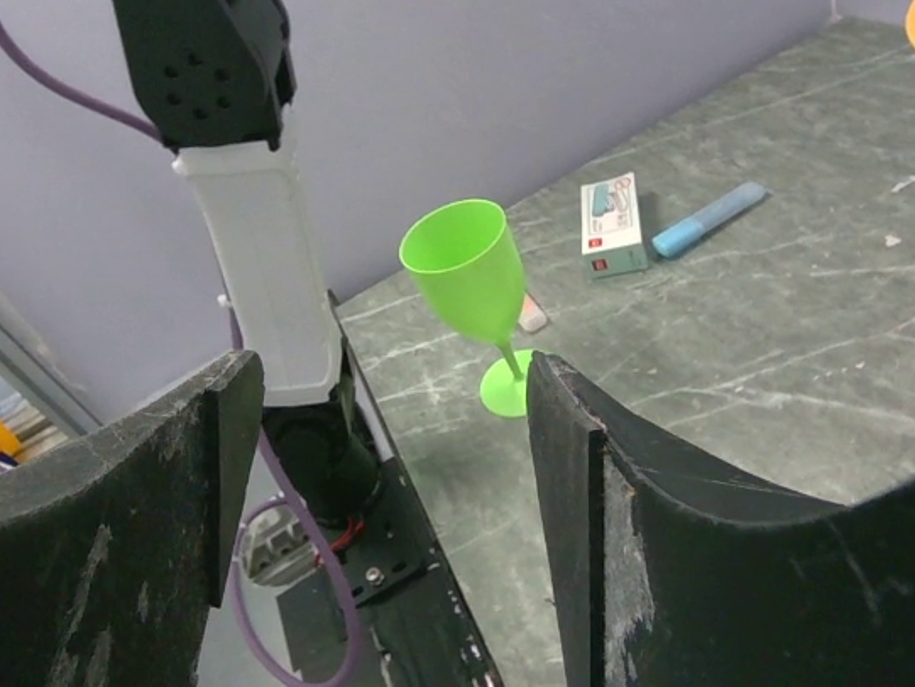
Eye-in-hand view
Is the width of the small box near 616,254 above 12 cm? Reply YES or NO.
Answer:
NO
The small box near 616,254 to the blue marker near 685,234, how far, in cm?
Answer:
6.6 cm
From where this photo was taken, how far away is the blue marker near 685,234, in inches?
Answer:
26.3 in
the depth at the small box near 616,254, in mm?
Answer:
671 mm
